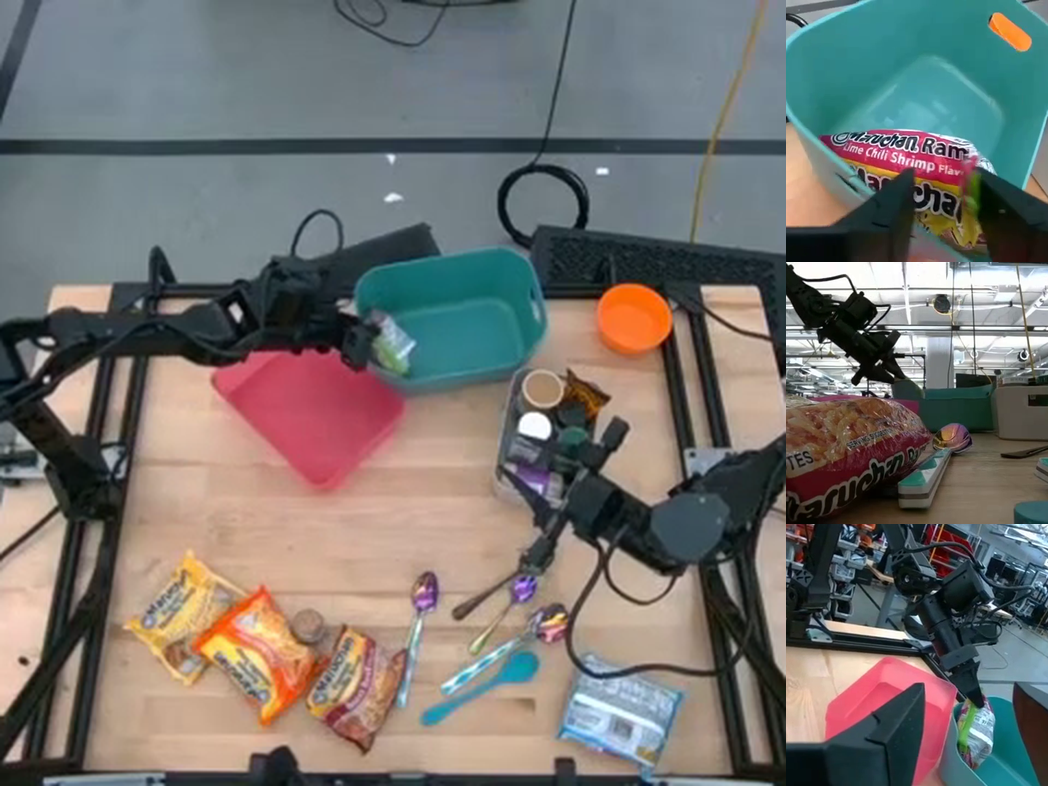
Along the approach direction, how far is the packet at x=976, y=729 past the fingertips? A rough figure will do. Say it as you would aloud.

twenty-three centimetres

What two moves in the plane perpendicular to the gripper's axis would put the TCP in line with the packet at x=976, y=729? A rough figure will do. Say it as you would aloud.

right by four centimetres, down by twenty centimetres

